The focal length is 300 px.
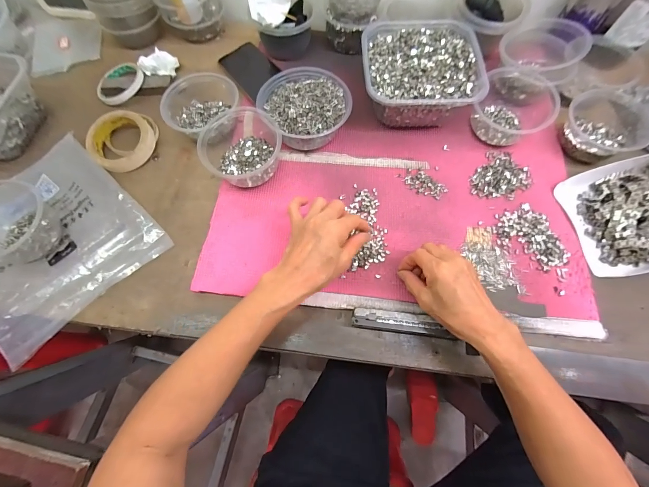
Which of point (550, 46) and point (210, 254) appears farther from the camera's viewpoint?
point (550, 46)

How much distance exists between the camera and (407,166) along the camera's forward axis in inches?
18.16

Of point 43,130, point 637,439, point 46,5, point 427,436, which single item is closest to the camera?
point 43,130

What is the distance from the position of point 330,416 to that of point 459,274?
38.3 centimetres

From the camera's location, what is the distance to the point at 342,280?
396 mm

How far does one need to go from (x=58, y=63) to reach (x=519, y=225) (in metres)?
0.842

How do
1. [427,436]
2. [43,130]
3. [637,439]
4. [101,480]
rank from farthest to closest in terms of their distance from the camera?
[427,436]
[637,439]
[43,130]
[101,480]

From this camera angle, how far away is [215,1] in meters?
0.554

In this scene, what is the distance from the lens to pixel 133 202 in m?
0.439

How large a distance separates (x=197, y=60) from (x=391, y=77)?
0.377m

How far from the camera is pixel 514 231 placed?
0.417 meters

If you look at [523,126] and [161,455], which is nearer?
[161,455]

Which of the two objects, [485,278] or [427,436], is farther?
[427,436]

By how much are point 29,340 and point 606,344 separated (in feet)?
2.421

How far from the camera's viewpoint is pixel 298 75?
1.540 feet

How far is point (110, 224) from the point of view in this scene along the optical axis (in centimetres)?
43.6

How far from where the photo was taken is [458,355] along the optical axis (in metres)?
0.371

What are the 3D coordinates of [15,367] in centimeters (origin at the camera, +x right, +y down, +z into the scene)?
(-38.3, 15.3, 36.8)

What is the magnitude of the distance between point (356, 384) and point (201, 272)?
36.6 cm

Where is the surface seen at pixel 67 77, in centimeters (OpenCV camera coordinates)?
(-47.3, -30.6, 54.8)

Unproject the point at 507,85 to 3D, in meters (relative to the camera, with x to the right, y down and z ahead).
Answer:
(0.303, -0.262, 0.492)

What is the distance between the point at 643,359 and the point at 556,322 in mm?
108

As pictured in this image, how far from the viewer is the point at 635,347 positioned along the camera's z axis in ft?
1.221
